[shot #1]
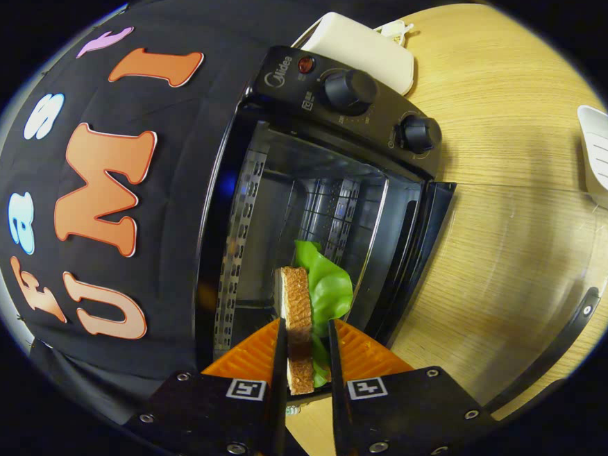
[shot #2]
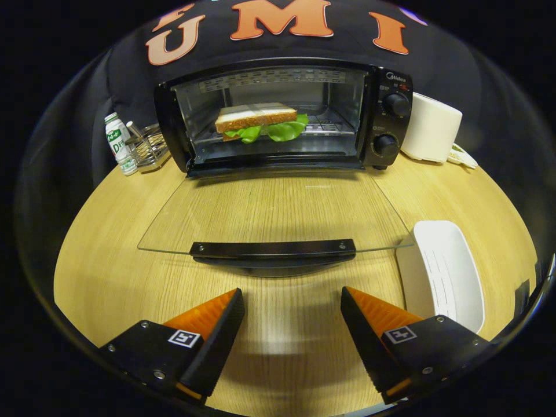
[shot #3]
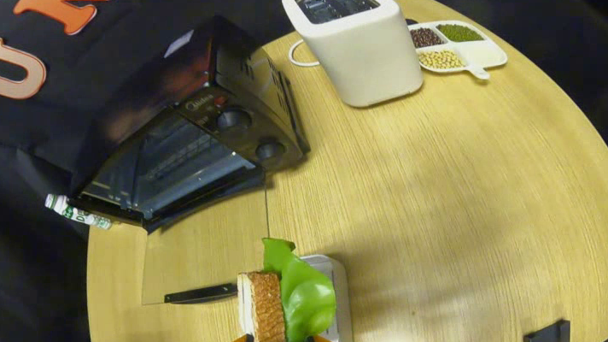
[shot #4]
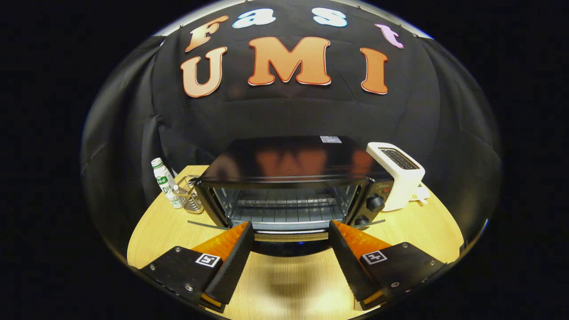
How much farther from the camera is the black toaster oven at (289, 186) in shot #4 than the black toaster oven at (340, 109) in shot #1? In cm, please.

7.6 cm

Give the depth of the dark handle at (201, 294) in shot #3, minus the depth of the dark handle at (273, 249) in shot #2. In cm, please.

17.9 cm

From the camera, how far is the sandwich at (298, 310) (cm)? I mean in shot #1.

~13.2 cm

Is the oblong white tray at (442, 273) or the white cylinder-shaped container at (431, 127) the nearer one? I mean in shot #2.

the oblong white tray

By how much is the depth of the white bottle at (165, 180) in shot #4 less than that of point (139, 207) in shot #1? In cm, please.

16.1 cm

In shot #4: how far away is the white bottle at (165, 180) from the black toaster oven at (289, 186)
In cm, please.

~35.1 cm

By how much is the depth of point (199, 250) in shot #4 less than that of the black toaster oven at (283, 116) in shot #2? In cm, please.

11.8 cm

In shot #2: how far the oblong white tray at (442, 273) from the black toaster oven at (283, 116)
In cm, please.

~23.8 cm

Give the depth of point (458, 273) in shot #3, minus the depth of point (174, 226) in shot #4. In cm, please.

-4.3 cm

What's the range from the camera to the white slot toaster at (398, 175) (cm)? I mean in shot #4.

~26.9 cm

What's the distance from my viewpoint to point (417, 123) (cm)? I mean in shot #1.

~13.5 cm

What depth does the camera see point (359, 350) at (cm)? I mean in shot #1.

~9.4 cm

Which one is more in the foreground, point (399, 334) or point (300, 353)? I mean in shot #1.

point (300, 353)

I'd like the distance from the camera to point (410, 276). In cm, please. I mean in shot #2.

~12.9 cm

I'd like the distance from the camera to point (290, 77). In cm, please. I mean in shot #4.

~48.0 cm

